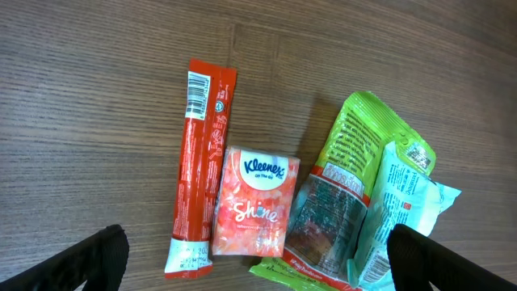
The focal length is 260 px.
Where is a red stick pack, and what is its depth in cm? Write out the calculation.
Pixel: (211, 86)
Opposite edges: (178, 168), (219, 173)
Span in the image = sqrt((219 - 178)^2 + (173 - 168)^2) = 41 px
True span ≈ 2.8 cm
Distance from the camera = focal length * true span / span in the image = 260 * 2.8 / 41 = 17.8 cm
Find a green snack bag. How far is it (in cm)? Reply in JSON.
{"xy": [331, 203], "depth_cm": 20.7}
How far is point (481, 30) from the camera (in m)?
0.301
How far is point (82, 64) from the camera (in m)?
0.163
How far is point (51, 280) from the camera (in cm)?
6.2
